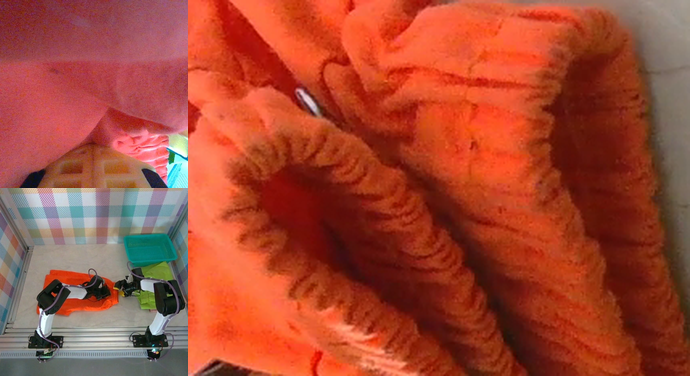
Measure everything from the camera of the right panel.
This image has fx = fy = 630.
1. Distance from camera: which is greater, the spot at pixel (253, 59) or the spot at pixel (415, 273)?
That's the spot at pixel (253, 59).
2. From this vantage point, how far off is the spot at pixel (639, 140)? Roughly is fine.
It's about 74 mm away.
3. How far is the bunched waistband at pixel (485, 200) away from the spot at pixel (555, 79)? Roughly is fine.
roughly 16 mm
4. I want to know how far the spot at pixel (594, 257) is from the spot at pixel (415, 273). Roughly is fine.
About 22 mm apart.
